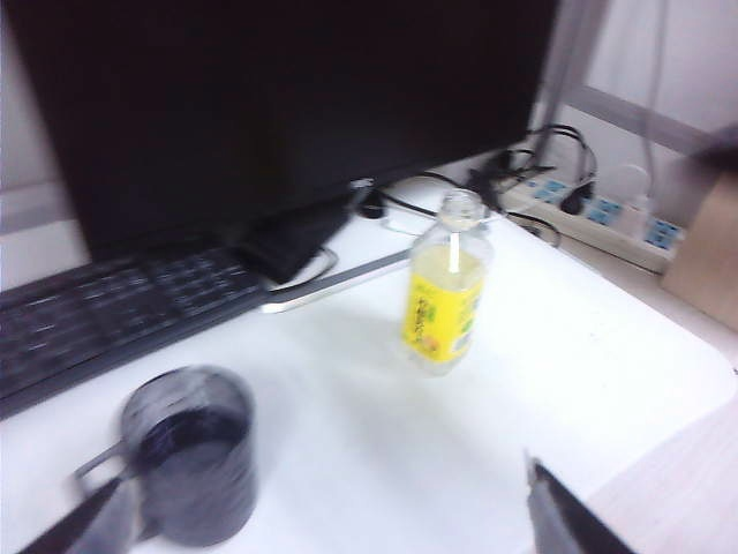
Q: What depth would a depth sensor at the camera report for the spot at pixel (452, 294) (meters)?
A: About 0.411 metres
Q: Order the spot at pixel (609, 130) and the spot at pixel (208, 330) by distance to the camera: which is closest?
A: The spot at pixel (208, 330)
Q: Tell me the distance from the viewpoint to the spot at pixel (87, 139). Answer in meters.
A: About 0.370 metres
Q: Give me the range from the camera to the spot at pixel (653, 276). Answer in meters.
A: About 0.736 metres
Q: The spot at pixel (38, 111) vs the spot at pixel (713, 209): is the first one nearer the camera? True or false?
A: True
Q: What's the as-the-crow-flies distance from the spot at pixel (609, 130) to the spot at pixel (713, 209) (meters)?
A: About 0.234 metres
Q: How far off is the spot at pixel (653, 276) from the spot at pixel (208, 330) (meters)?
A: About 0.598 metres
